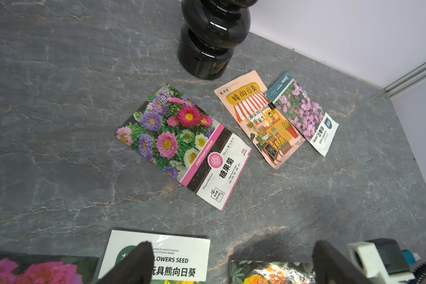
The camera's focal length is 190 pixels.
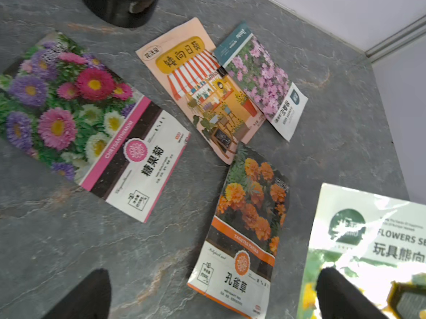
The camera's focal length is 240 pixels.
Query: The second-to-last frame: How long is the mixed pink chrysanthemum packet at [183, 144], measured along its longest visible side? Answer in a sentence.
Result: Tip to tip, the mixed pink chrysanthemum packet at [183, 144] measures about 17.3 cm.
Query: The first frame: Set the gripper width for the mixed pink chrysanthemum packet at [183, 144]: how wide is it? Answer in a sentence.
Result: The estimated width of the mixed pink chrysanthemum packet at [183, 144] is 11.1 cm.
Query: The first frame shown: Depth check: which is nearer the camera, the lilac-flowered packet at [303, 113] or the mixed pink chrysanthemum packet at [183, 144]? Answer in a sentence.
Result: The lilac-flowered packet at [303, 113] and the mixed pink chrysanthemum packet at [183, 144] differ in depth, and the closer of them is the mixed pink chrysanthemum packet.
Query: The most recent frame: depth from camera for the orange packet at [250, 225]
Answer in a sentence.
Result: From the lens, the orange packet at [250, 225] is about 29.8 cm away.
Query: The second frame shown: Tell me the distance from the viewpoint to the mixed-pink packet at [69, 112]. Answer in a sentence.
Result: Judging by eye, the mixed-pink packet at [69, 112] is 23.5 cm from the camera.
